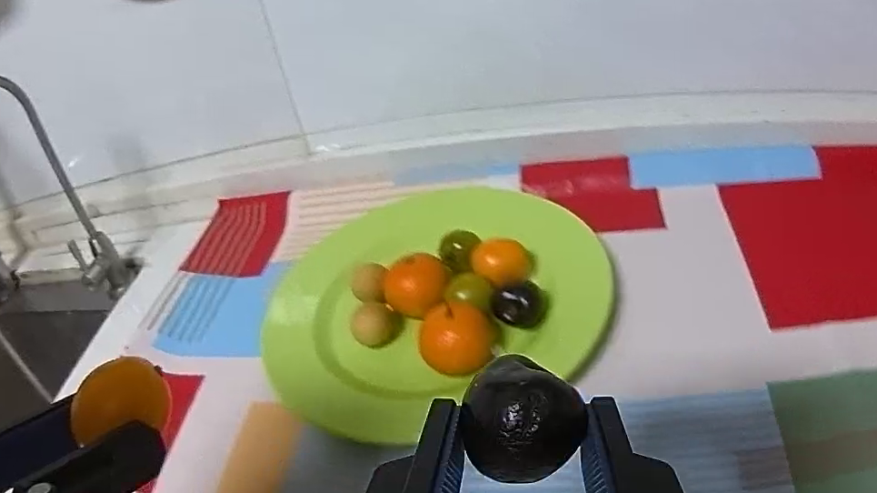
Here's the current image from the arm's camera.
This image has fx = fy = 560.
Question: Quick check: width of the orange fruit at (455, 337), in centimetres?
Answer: 4.0

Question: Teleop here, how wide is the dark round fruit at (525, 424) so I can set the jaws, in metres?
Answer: 0.025

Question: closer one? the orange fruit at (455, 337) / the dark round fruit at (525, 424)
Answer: dark round fruit

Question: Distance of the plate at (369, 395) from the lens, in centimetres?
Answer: 28.8

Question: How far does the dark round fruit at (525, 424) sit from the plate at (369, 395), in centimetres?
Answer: 20.2

